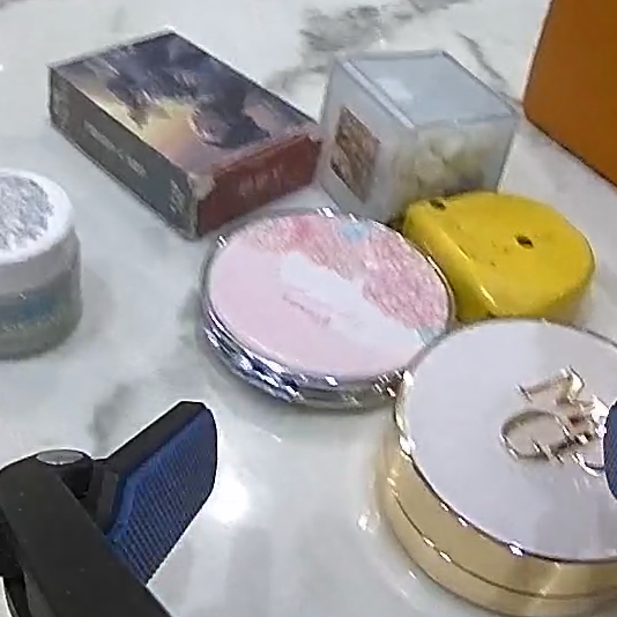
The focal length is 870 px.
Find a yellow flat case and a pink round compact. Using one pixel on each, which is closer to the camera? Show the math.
Yellow flat case: at (505, 251), depth ≈ 25.4 cm
Pink round compact: at (324, 304), depth ≈ 23.1 cm
Depths: 23.1 < 25.4
Answer: pink round compact
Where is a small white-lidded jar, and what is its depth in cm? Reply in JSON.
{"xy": [8, 260], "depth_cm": 19.2}
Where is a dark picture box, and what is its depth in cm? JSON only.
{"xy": [180, 126], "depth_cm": 27.1}
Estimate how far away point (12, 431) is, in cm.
19.1
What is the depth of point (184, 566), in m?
0.17
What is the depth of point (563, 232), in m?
0.27
